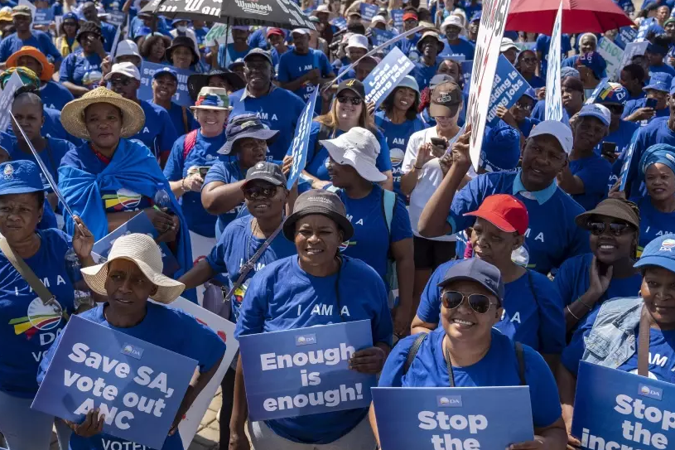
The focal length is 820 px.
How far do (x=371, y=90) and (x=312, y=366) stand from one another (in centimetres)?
364

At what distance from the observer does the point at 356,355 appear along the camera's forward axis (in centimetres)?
351

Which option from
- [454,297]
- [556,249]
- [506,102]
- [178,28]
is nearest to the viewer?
[454,297]

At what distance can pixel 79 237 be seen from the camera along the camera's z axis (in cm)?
420

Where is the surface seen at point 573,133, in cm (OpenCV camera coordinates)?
(171, -67, 602)

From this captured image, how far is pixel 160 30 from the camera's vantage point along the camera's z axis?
13.6 meters

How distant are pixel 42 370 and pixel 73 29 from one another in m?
9.11

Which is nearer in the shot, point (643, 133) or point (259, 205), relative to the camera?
point (259, 205)

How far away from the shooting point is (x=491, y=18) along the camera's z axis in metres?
4.43

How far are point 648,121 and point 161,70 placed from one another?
4.43m

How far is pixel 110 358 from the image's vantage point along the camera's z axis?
3194 millimetres

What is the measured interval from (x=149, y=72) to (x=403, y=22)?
6.56 m

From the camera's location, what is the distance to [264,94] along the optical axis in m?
7.10

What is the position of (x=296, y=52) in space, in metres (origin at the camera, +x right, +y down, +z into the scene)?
(-0.51, -2.15, 10.25)

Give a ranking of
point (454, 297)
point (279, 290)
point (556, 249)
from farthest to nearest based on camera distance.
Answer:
point (556, 249), point (279, 290), point (454, 297)

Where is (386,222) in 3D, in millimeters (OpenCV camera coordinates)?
(267, -14, 4518)

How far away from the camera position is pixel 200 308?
4046 mm

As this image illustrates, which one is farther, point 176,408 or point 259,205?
point 259,205

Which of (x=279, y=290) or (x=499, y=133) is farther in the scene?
(x=499, y=133)

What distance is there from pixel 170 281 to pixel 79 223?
114 cm

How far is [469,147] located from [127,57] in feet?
18.8

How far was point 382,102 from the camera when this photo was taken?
6976 millimetres

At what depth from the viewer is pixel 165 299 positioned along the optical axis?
3395 millimetres
